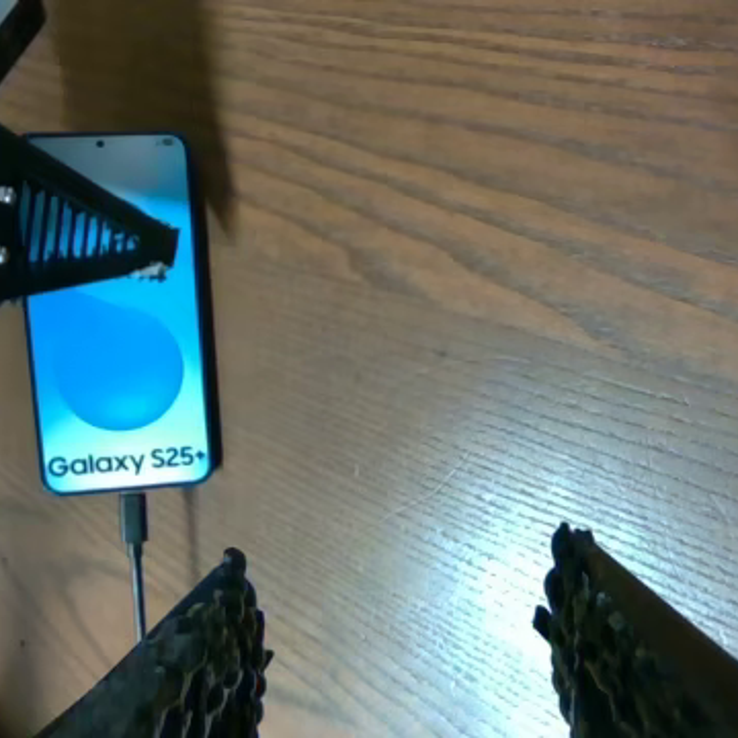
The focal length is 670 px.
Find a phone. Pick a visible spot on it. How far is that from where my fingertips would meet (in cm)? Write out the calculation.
Where the fingertips would meet: at (380, 610), depth ≈ 9.5 cm
Phone: at (121, 331), depth ≈ 28.8 cm
Ahead = object depth - fingertip depth = 28.8 - 9.5 = 19.3 cm
Right of the fingertips ≈ -11.2 cm
Down from the fingertips ≈ -5.0 cm
Straight-line distance = √(ahead² + right² + down²) = √(19.3² + (-11.2)² + (-5.0)²) = 22.9 cm
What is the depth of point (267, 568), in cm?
29.6
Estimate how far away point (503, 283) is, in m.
0.224
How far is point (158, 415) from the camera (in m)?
0.294
